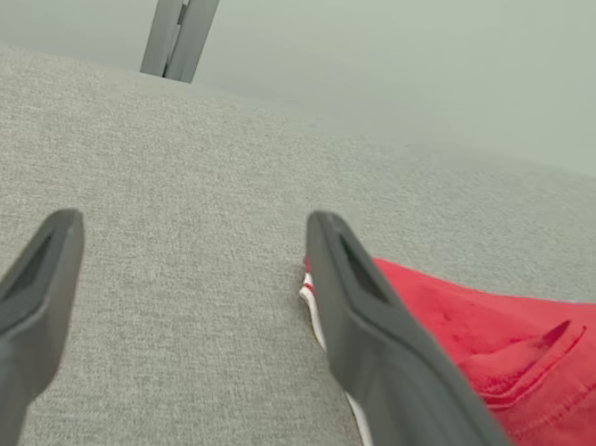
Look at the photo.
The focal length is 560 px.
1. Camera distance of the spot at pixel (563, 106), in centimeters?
Roughly 102.7 cm.
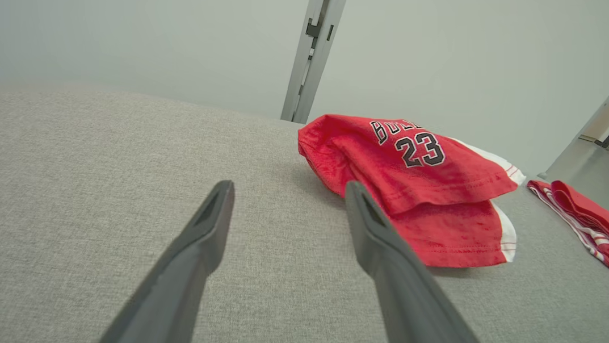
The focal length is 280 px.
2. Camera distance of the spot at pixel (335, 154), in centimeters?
Roughly 27.8 cm.
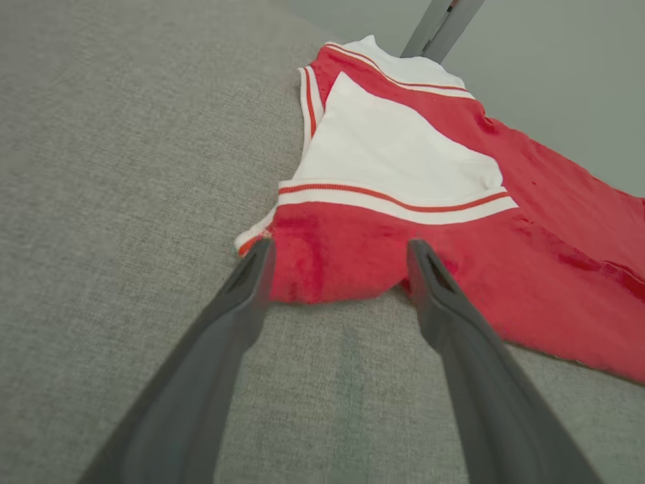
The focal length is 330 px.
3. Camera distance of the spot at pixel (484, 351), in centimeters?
Roughly 6.8 cm.
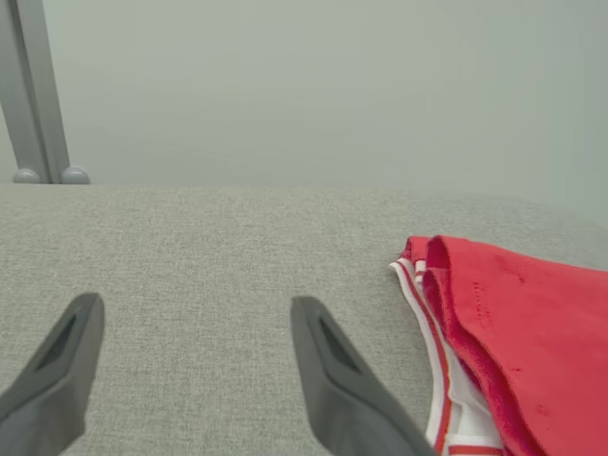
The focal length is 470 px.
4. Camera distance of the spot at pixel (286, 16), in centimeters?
Roughly 59.3 cm.
